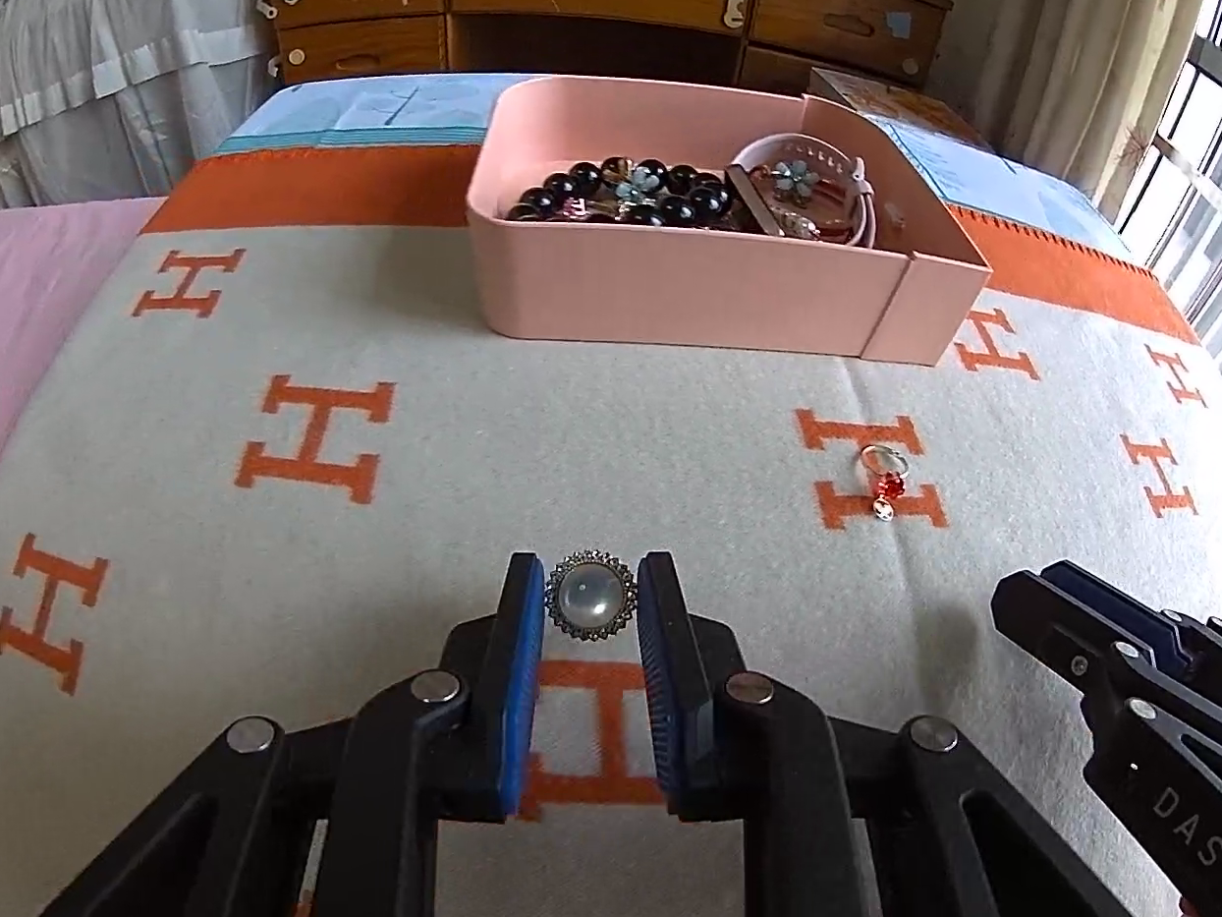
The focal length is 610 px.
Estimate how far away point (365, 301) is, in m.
0.210
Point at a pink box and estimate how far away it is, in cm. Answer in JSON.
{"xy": [683, 302], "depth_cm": 18.7}
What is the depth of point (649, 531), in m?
0.159
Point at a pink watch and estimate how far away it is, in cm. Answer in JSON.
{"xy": [820, 159], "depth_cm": 23.1}
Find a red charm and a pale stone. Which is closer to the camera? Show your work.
Red charm: at (884, 469), depth ≈ 17.5 cm
Pale stone: at (589, 613), depth ≈ 12.4 cm
Depths: 12.4 < 17.5
Closer: pale stone
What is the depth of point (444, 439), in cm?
17.4
